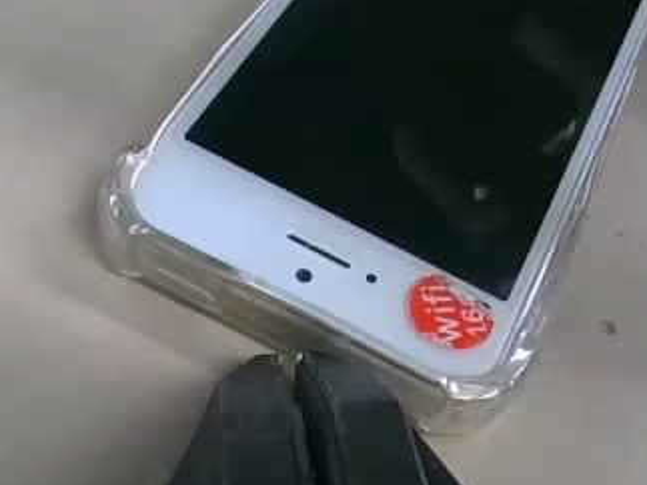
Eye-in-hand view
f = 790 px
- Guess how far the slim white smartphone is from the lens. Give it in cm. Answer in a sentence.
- The slim white smartphone sits about 11.3 centimetres away.
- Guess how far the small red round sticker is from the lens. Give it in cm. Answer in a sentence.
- The small red round sticker sits about 10.2 centimetres away.
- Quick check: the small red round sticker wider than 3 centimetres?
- Nope
